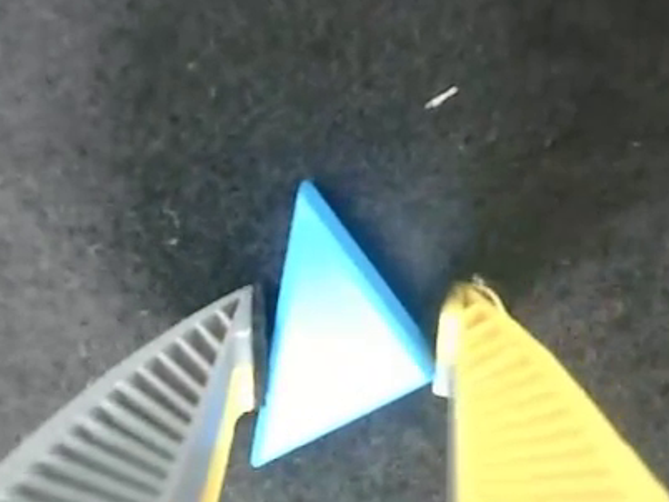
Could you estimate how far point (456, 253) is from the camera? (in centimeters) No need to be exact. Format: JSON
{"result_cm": 11}

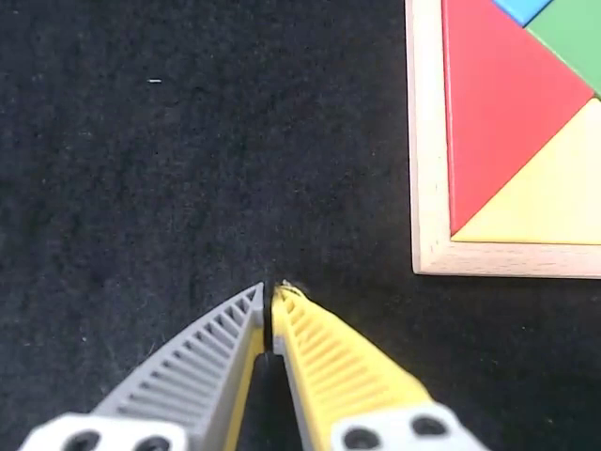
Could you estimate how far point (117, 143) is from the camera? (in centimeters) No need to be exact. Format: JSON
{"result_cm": 15}

